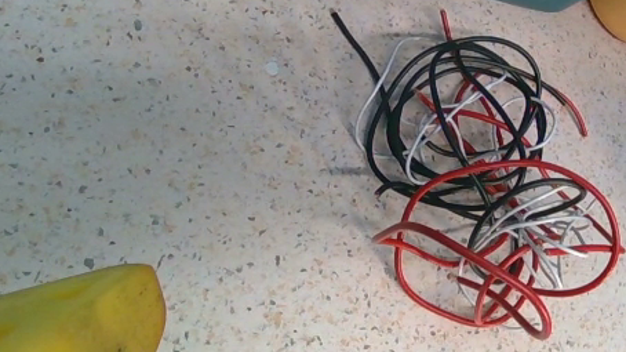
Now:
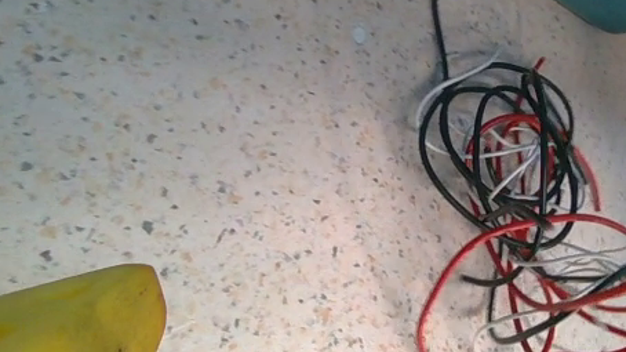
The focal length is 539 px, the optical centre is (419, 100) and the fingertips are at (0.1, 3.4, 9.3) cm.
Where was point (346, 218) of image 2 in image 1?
[285, 229]
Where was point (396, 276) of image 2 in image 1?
[347, 275]
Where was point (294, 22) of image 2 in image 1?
[205, 70]
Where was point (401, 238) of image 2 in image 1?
[348, 239]
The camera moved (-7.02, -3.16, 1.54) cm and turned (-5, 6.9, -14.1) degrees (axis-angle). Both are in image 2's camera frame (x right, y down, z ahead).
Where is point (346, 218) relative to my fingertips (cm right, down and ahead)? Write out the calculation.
Same point in image 1: (285, 229)
Lens distortion: small
Corrected for the turn = (285, 229) rotated by (5, -6.9, 14.1) degrees = (194, 140)
Disparity in x = 194 - 346 = -152 px
Pixels from centre = 194 - 419 = -225 px
Depth = (focal length · move right - pixels from centre · move ahead) / disparity = (539 · (-7.02) - (-225) · 1.54) / (-152) = (-3783.78 - (-346.5)) / (-152) = -3437.28 / (-152) = 22.6 cm
Right of the camera = (x - centre x) · depth / focal length = (346 - 419) · 22.6 / 539 = -3.1 cm
Down from the camera = (y - centre y) · depth / focal length = (218 - 100) · 22.6 / 539 = 4.9 cm
From the fingertips = (right, down, depth) - fingertips = (-3.1, 4.9, 22.6) - (0.1, 3.4, 9.3) = (-3.2, 1.5, 13.3) cm
Would closing now pinch that exact spot? no
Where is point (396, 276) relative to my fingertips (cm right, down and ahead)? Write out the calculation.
Same point in image 1: (347, 275)
Lens distortion: small
Corrected for the turn = (347, 275) rotated by (5, -6.9, 14.1) degrees = (247, 198)
Disparity in x = 247 - 396 = -149 px
Pixels from centre = 247 - 419 = -172 px
Depth = (focal length · move right - pixels from centre · move ahead) / disparity = (539 · (-7.02) - (-172) · 1.54) / (-149) = (-3783.78 - (-264.88)) / (-149) = -3518.9 / (-149) = 23.6 cm
Right of the camera = (x - centre x) · depth / focal length = (396 - 419) · 23.6 / 539 = -1.0 cm
Down from the camera = (y - centre y) · depth / focal length = (276 - 100) · 23.6 / 539 = 7.7 cm
From the fingertips = (right, down, depth) - fingertips = (-1.0, 7.7, 23.6) - (0.1, 3.4, 9.3) = (-1.1, 4.3, 14.3) cm
Would closing now pinch that exact spot? no
